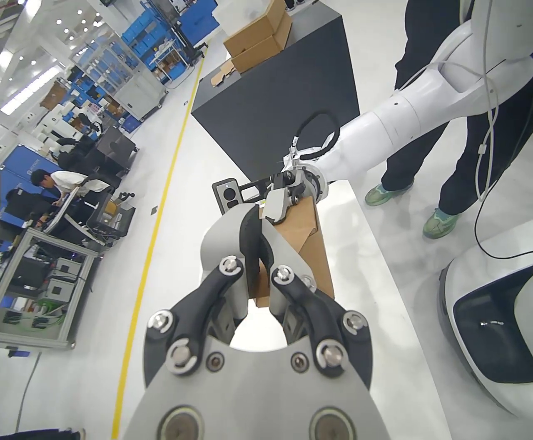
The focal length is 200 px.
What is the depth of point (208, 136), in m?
2.685
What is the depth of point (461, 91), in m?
0.256
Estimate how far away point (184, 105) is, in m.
3.828
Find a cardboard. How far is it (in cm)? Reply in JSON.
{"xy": [300, 229], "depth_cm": 16.2}
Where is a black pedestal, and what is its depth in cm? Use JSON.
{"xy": [252, 115], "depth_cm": 95.1}
